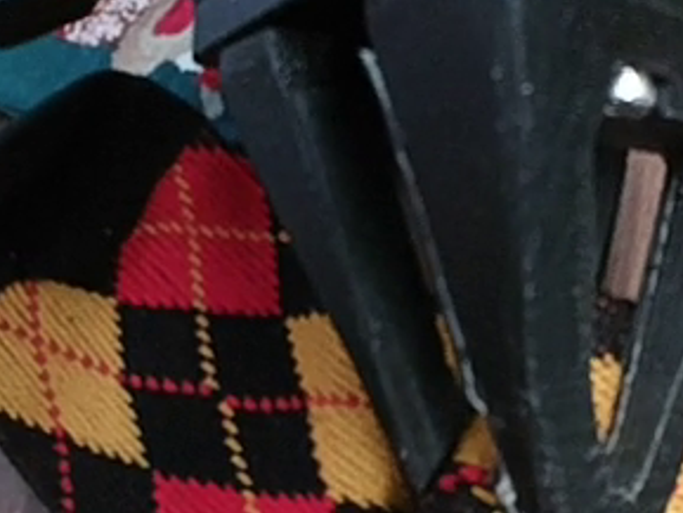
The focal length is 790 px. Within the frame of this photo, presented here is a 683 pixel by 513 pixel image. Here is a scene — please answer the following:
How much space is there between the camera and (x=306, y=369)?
0.133 meters

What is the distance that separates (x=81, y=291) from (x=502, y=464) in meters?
0.099

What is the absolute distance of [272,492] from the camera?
0.124m

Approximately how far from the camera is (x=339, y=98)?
0.097m

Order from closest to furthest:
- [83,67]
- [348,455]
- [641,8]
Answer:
1. [641,8]
2. [348,455]
3. [83,67]

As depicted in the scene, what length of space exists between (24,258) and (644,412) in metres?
0.119

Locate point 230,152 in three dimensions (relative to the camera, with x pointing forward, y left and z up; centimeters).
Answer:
(16.4, 2.3, 2.2)

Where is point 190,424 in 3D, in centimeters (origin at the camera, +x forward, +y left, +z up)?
(13.8, 2.7, -2.9)

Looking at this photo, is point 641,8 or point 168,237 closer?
point 641,8

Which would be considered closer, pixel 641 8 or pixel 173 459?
pixel 641 8

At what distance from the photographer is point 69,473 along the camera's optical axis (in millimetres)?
135

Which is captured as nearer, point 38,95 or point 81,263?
point 81,263

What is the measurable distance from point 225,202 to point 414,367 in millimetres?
71

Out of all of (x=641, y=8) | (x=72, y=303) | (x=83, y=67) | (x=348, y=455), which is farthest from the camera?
(x=83, y=67)

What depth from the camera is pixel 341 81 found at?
0.098m

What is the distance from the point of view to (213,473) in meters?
0.131

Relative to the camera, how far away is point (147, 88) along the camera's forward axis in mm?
165

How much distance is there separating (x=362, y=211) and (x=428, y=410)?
0.087 ft

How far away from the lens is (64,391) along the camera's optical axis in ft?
0.470

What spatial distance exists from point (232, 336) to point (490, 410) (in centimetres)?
7.2

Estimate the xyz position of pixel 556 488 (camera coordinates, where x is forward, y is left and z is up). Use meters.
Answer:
(0.081, -0.023, -0.025)

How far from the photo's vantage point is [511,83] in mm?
67

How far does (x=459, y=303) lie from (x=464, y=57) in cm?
2.5
